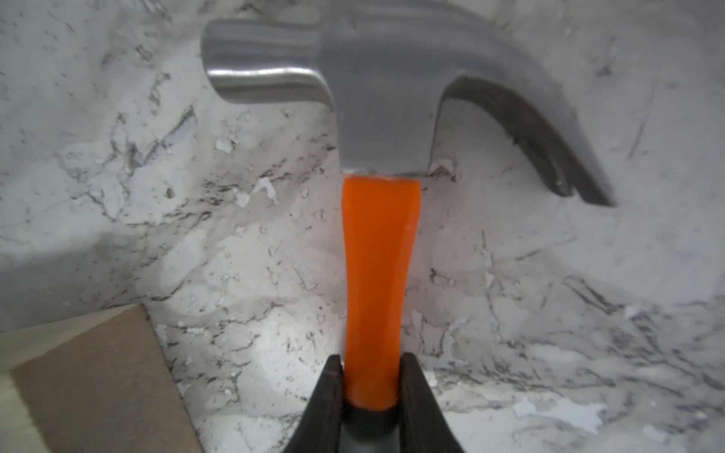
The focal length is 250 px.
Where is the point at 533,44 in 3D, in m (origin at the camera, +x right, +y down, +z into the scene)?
(0.050, -0.050, 0.075)

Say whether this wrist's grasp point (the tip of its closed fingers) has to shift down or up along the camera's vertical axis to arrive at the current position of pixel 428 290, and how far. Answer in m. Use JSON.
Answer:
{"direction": "up", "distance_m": 0.028}

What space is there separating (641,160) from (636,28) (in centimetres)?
3.5

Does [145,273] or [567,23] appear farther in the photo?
[145,273]

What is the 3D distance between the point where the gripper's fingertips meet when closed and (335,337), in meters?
0.016

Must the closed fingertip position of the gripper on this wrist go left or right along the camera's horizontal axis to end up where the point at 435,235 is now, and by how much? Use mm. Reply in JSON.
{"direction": "right", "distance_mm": 24}

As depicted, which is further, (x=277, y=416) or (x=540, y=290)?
(x=277, y=416)

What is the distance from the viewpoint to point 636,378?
9.1 cm

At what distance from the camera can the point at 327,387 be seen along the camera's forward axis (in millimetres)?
77

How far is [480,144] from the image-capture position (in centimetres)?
8.2

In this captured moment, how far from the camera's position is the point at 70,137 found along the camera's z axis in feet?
0.309

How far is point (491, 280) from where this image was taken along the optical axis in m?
0.089

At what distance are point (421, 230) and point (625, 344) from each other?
0.265 ft

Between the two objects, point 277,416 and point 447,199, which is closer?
point 447,199

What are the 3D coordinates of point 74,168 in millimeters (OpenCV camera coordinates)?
(-110, -20, 96)

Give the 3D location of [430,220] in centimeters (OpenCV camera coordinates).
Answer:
(2.3, -0.2, 8.7)

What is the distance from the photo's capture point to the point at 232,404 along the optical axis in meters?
0.111

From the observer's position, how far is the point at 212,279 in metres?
0.100

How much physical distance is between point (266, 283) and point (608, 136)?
123 millimetres

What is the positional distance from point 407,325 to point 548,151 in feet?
0.232

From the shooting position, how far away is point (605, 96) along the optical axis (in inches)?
2.99

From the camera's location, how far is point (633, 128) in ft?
0.252

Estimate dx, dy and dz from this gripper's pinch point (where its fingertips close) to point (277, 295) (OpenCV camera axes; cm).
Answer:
(-3.4, -2.5, 0.3)
